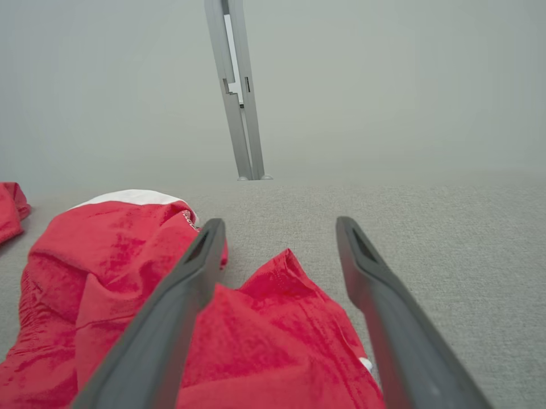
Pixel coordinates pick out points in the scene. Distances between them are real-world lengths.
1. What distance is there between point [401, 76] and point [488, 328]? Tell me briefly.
Point [401, 76] and point [488, 328] sit about 22.7 inches from each other.
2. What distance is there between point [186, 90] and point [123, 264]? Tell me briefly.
Point [186, 90] and point [123, 264] sit about 22.9 inches from each other.
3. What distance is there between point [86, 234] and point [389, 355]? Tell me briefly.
Point [86, 234] and point [389, 355] sit about 10.9 inches from each other.
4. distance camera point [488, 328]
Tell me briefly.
The depth of point [488, 328] is 8.1 inches.
